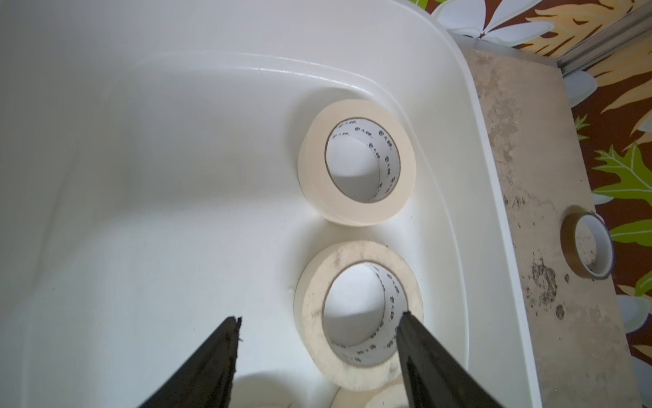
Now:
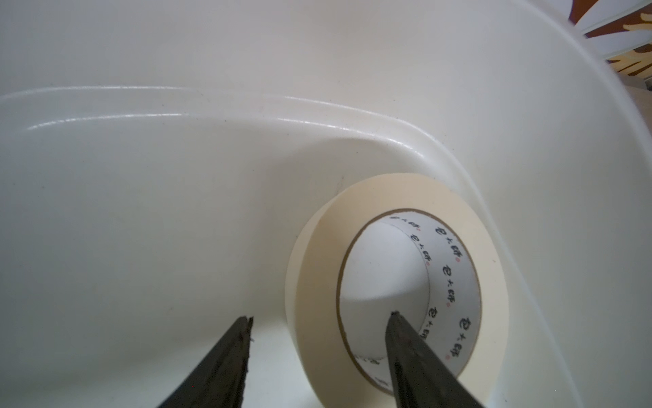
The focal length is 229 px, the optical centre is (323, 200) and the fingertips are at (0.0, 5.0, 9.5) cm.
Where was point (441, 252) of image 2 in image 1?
[383, 147]
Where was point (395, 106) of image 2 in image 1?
[357, 65]
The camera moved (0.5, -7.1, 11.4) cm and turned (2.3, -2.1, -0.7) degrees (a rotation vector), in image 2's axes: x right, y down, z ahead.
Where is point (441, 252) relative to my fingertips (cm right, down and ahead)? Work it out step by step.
In image 1: (383, 147)
Lens distortion: small, but non-square pixels can throw off triangulation
Depth: about 13.8 cm
Right of the camera: about 7.1 cm
Down from the camera: about 2.9 cm
Offset = (right, down, depth) - fingertips = (7.1, 2.9, 13.8) - (0.0, 5.0, 9.5) = (7.1, -2.1, 4.3) cm
Would closing now pinch that exact spot? no
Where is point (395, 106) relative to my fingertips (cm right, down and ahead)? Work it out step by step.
In image 1: (357, 65)
Lens distortion: small
With the camera's turn undone = (357, 65) rotated by (-2.3, 2.1, 0.7) degrees = (366, 77)
Disparity in x = 366 - 395 = -29 px
Pixels from centre = 366 - 323 = 43 px
Depth = (focal length * move right - pixels from centre * move ahead) / disparity = (229 * 0.5 - 43 * 11.4) / (-29) = (114.5 - 490.2) / (-29) = -375.7 / (-29) = 13.0 cm
Right of the camera: about 4.1 cm
Down from the camera: about -5.0 cm
Offset = (right, down, depth) - fingertips = (4.1, -5.0, 13.0) - (0.0, 5.0, 9.5) = (4.1, -10.0, 3.5) cm
Would closing now pinch that exact spot? no
